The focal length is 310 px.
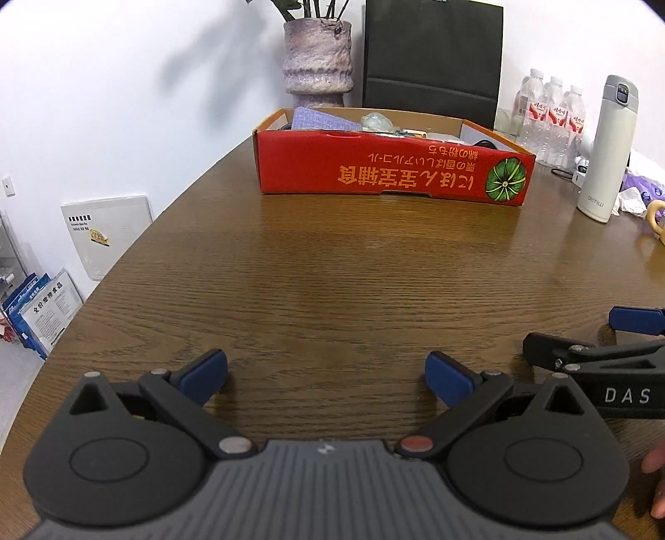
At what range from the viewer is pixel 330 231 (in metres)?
0.262

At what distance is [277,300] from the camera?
7.62 inches

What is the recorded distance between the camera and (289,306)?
0.623 ft

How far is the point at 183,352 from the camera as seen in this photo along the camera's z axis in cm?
15.8

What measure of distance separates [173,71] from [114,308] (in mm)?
648

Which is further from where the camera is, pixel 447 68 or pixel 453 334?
pixel 447 68

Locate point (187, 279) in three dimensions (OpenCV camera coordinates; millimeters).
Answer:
(-102, 1, 210)

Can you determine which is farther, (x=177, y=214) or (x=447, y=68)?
(x=447, y=68)

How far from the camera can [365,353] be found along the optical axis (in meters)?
0.162

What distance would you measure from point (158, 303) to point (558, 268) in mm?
331

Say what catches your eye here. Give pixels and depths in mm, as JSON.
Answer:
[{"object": "brown table", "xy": [333, 283], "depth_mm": 208}, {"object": "red cardboard box", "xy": [391, 175], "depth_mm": 308}]

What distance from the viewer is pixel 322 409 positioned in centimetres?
13.5

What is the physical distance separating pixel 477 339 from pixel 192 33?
0.770m

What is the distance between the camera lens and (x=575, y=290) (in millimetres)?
204

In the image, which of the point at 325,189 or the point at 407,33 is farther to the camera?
the point at 407,33

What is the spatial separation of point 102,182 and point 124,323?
0.822 meters

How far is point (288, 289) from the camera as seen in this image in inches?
7.97

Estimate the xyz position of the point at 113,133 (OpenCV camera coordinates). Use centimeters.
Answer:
(-58.0, -39.2, 62.3)
